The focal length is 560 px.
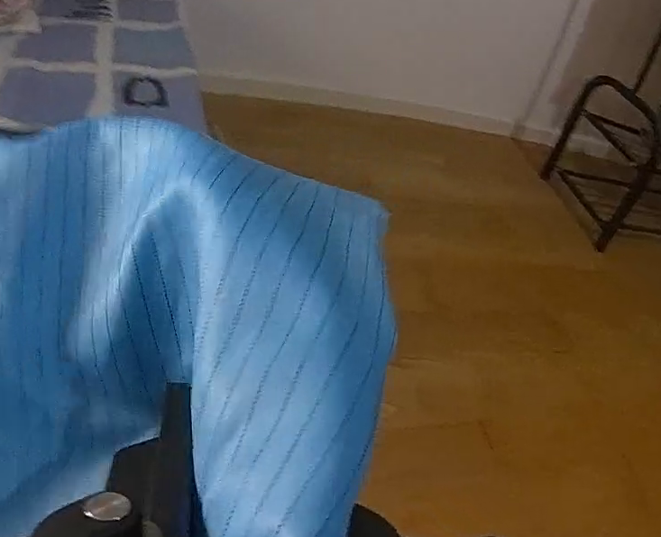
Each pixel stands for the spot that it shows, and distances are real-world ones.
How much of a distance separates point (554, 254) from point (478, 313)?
420 millimetres

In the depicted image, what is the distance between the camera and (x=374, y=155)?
1501mm

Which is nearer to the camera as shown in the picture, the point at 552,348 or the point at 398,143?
the point at 552,348

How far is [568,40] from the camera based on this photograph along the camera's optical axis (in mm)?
1756

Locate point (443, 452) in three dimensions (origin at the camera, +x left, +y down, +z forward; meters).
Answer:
(-0.187, 0.285, 0.853)

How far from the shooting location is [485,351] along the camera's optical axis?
1056mm

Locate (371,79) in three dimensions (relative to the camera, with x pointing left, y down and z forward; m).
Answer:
(-0.143, -0.569, 1.675)

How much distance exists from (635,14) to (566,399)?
1.502 metres

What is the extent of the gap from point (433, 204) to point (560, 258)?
377 mm

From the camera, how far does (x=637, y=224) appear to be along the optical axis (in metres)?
1.742

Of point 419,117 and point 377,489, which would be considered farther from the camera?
point 419,117

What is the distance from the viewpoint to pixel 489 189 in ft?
5.128

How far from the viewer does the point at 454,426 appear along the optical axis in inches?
35.31

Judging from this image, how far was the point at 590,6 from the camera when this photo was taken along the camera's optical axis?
1.676 metres

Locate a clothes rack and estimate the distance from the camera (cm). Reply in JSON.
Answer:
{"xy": [628, 204], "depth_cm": 150.0}

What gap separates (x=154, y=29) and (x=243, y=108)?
64.0 cm

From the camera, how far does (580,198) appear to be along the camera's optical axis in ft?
5.467
